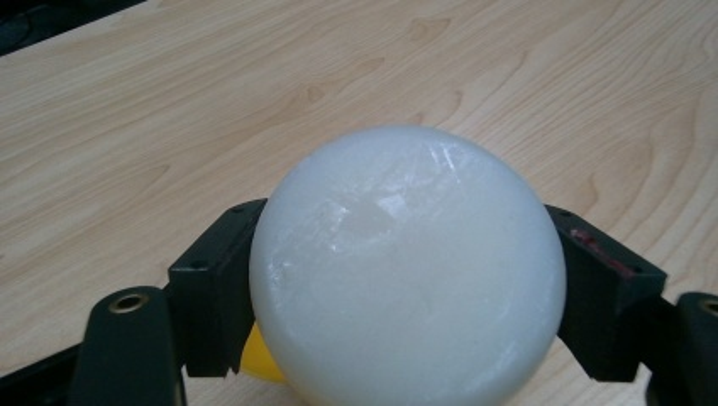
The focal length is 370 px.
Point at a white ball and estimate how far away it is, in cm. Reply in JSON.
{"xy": [407, 273], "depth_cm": 6.8}
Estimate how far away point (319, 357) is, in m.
0.065
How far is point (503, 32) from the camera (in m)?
0.274
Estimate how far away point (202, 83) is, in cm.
25.9
